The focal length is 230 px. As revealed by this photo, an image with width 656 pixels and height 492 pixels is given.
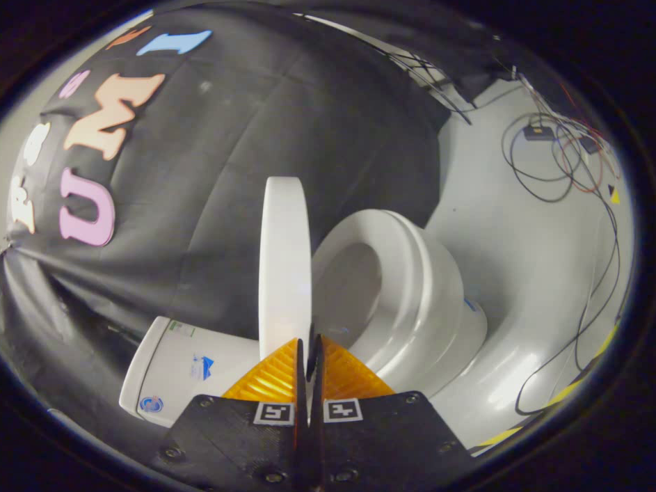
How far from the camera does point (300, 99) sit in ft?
1.72

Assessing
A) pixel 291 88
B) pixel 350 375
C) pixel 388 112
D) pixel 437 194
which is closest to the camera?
pixel 350 375

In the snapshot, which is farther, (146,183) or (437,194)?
(437,194)

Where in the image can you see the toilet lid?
(284, 265)

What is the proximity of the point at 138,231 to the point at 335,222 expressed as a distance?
26.61 inches

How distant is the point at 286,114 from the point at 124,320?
0.99 m

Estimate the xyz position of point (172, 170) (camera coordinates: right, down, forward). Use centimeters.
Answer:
(-45.4, -26.5, 53.1)

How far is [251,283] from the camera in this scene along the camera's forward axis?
2.441 ft

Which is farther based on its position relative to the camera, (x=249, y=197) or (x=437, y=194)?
(x=437, y=194)

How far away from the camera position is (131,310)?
58.7cm

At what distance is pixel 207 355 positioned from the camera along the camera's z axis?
0.40m

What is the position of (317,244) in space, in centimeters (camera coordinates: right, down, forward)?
(-3.3, -0.5, 73.4)

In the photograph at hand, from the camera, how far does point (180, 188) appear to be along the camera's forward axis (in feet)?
1.83

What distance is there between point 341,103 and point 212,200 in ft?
1.68

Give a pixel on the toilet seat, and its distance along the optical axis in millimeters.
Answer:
(407, 273), 238 millimeters

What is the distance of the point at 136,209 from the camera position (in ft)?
1.78

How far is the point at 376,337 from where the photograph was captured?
0.23 meters

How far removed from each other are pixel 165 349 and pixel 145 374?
9.7 cm

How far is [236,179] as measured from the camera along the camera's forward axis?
589 mm
